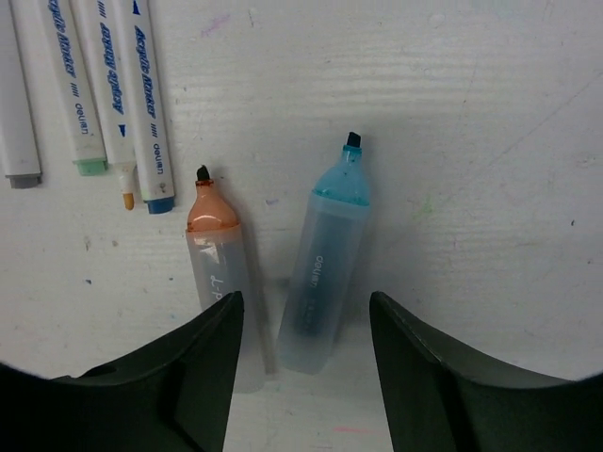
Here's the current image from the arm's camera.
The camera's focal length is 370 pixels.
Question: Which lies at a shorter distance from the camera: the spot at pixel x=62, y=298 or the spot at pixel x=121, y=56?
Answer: The spot at pixel x=121, y=56

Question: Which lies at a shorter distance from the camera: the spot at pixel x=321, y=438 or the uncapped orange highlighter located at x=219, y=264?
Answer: The uncapped orange highlighter located at x=219, y=264

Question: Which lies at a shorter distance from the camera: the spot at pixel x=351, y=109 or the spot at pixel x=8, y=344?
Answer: The spot at pixel x=351, y=109

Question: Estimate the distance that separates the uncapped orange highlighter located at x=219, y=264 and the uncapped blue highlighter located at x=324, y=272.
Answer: Roughly 4.4 centimeters

